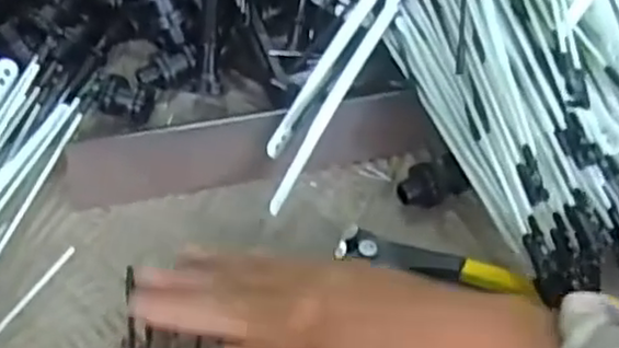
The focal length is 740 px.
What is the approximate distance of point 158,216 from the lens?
15.64 inches

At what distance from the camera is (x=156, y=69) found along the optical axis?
440 millimetres

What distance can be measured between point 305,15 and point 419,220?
15.0 cm

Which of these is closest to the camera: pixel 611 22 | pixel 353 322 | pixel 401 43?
pixel 353 322

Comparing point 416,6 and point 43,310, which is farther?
point 416,6

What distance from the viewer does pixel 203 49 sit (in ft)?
1.447

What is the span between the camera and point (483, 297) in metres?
0.299

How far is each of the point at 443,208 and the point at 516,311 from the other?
128mm

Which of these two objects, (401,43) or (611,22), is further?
(401,43)

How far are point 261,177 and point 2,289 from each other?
0.461ft

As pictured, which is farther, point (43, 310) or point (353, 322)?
point (43, 310)

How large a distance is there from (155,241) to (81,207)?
0.147ft

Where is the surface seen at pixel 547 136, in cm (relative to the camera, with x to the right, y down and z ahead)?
(11.5, -1.9, 35.9)

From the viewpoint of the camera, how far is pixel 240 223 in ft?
1.300

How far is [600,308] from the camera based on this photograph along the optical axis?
286mm

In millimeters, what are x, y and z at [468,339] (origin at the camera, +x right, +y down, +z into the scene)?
(58, 60, 277)

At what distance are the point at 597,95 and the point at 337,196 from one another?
145 millimetres

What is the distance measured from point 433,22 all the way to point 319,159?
10.0 cm

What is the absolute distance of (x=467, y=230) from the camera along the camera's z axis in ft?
1.333

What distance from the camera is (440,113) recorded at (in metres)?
0.401

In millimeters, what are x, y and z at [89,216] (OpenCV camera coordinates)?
(-116, 22, 397)

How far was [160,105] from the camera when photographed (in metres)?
0.446

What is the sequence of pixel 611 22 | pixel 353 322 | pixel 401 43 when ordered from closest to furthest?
pixel 353 322
pixel 611 22
pixel 401 43
